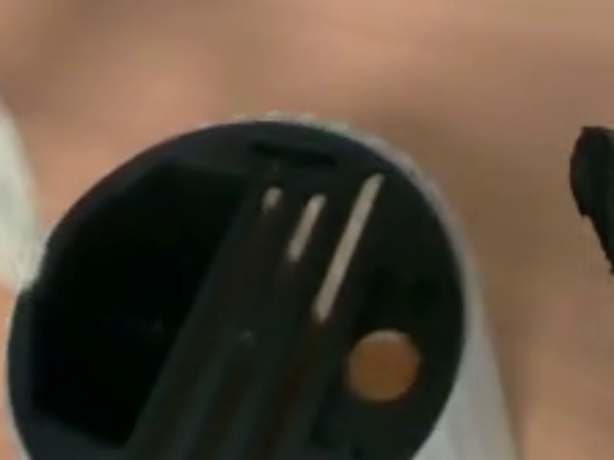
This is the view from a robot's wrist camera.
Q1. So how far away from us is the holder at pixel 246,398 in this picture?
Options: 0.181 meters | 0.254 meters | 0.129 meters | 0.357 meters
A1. 0.254 meters

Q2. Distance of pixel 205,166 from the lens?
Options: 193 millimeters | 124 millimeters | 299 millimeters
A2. 299 millimeters

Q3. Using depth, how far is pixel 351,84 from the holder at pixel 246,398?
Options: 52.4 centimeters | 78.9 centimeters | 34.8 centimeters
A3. 34.8 centimeters

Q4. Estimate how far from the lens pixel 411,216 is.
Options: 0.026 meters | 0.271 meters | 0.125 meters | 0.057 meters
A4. 0.271 meters

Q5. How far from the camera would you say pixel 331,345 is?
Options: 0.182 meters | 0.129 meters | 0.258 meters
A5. 0.258 meters

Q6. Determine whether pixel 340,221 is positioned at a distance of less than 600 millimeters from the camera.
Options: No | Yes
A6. Yes

